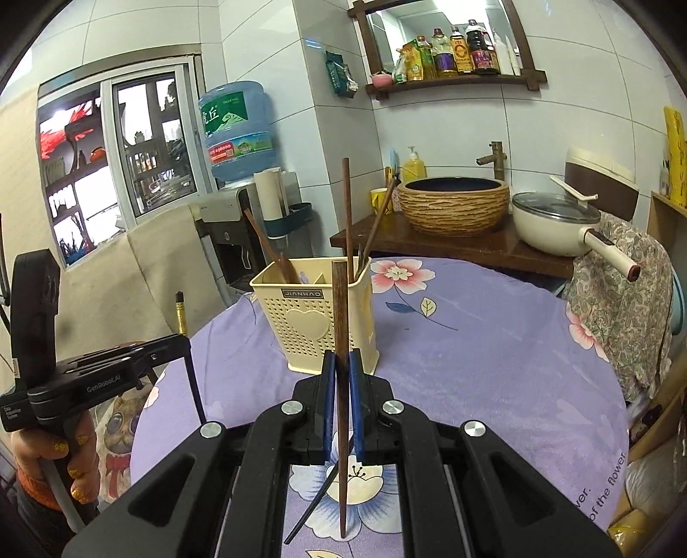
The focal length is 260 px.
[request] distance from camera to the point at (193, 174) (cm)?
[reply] About 94.7 cm.
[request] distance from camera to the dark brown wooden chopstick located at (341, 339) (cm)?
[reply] About 12.1 cm.
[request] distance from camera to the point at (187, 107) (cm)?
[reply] About 79.3 cm.
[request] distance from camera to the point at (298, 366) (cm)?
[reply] About 37.8 cm.
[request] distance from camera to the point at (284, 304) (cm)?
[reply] About 30.9 cm.
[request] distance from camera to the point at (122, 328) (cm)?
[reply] About 75.6 cm.
